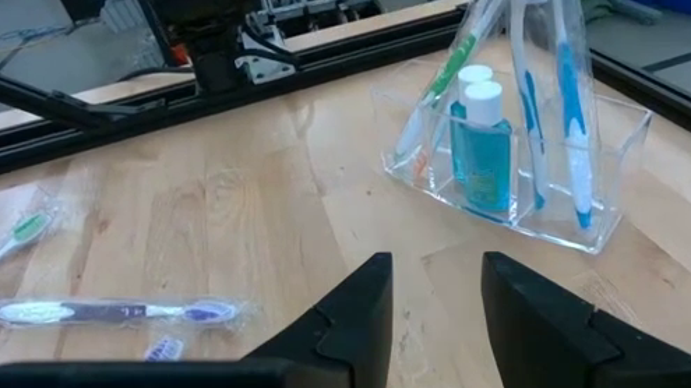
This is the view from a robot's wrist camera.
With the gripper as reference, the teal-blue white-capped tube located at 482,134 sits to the right.
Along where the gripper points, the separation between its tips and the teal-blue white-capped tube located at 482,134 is 0.181 meters.
